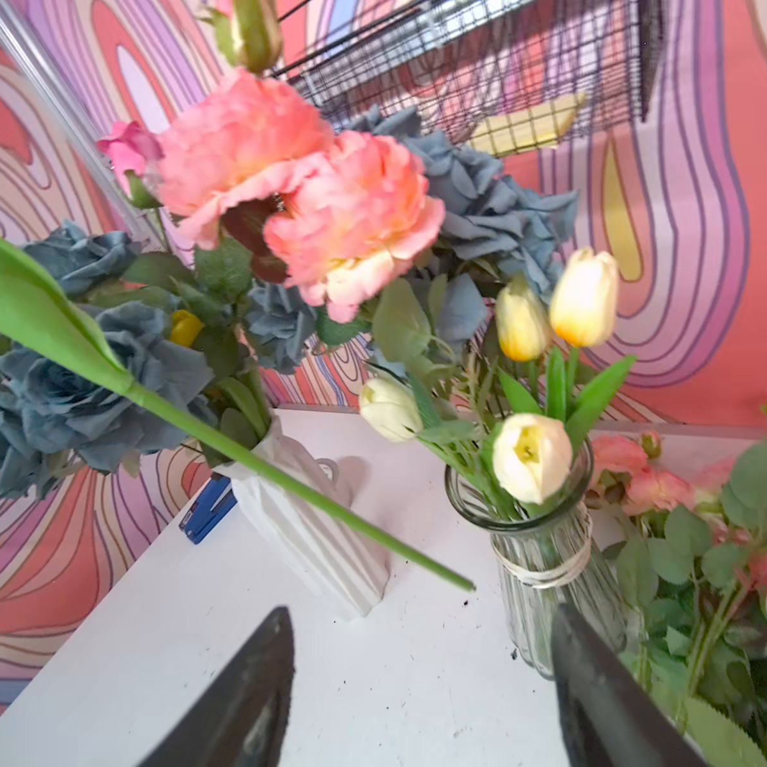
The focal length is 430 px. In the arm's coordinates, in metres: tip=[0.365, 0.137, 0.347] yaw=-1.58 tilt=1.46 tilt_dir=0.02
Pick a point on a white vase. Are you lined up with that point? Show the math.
White vase: pixel (312, 532)
Spot straight below the gripper: below the picture
Offset right in the picture ≈ -0.183 m
Offset up in the picture ≈ 0.220 m
Picture right, in the arm's axes = (cos(yaw), sin(yaw)) = (cos(-1.58), sin(-1.58)) = (-0.009, -1.000)
Picture up, in the arm's axes = (-sin(yaw), cos(yaw)) = (1.000, -0.009)
Move = offset right × picture right + offset up × picture up = -0.183 × (-0.009, -1.000) + 0.220 × (1.000, -0.009) = (0.222, 0.181) m
Goal = tip + move = (0.365, 0.137) + (0.222, 0.181) = (0.587, 0.318) m
Length of the move = √(0.222² + 0.181²) = 0.286 m
Lined up (within 0.02 m)? 0.286 ≥ 0.02, so no
